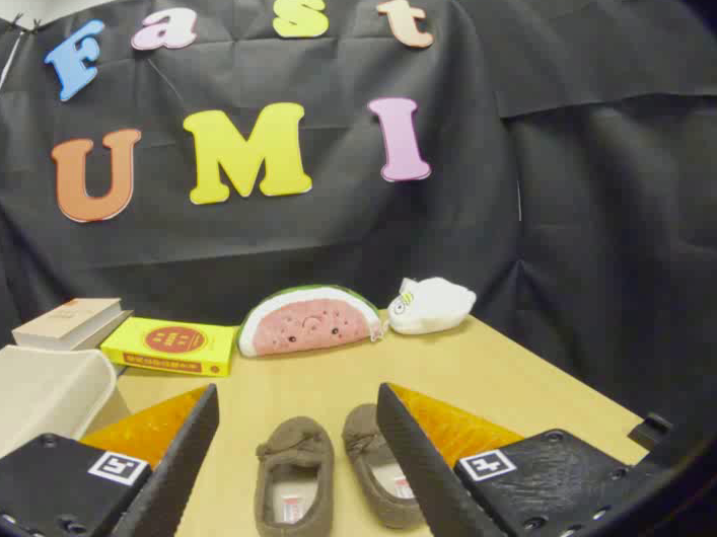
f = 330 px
What's the distance from my viewpoint to the point at x=349, y=89?
[a] 15.8 inches
[b] 51.9 inches
[c] 23.5 inches
[d] 34.9 inches
Answer:
d
What distance is the point at x=488, y=291 from the camera at?
[a] 43.0 inches
[b] 4.7 inches
[c] 9.9 inches
[d] 20.6 inches
Answer:
a
From where this photo was taken, how far away is the point at x=247, y=58?
[a] 31.1 inches
[b] 67.9 inches
[c] 14.2 inches
[d] 6.5 inches
Answer:
a
whats closer to the camera the point at x=112, y=324 or the point at x=50, y=373
[a] the point at x=112, y=324
[b] the point at x=50, y=373
Answer:
b
